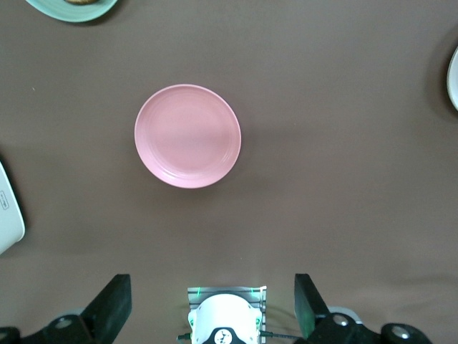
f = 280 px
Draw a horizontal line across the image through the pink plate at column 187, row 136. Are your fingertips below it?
yes
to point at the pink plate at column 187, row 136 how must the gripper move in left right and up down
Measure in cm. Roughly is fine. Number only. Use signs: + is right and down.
[-8, -10]
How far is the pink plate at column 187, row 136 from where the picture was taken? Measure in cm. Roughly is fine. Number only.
54
